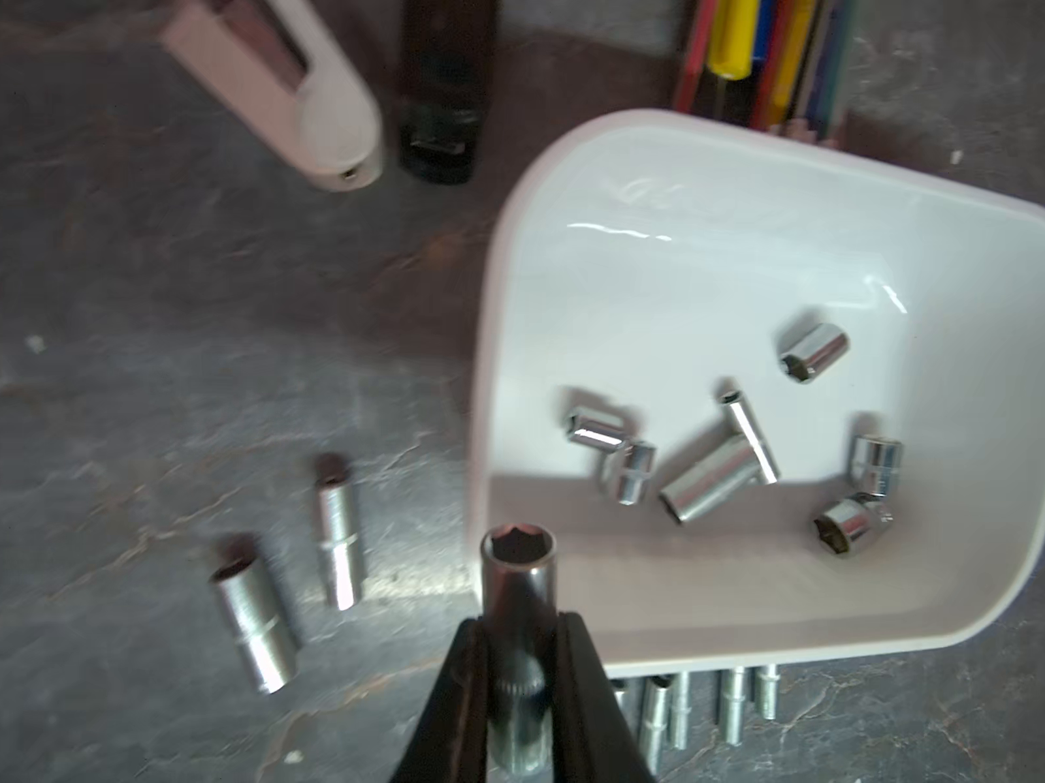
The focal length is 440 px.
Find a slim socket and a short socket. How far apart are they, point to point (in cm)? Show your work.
Slim socket: at (823, 346), depth ≈ 21.5 cm
Short socket: at (853, 520), depth ≈ 22.2 cm
Difference across the image ≈ 8.4 cm
Depth difference = 22.2 - 21.5 = 0.7 cm
Straight-line distance = √(difference across the image² + depth difference²) = √(8.4² + 0.7²) = 8.4 cm
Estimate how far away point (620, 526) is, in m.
0.21
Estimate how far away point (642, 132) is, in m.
0.12
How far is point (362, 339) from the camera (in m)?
0.18
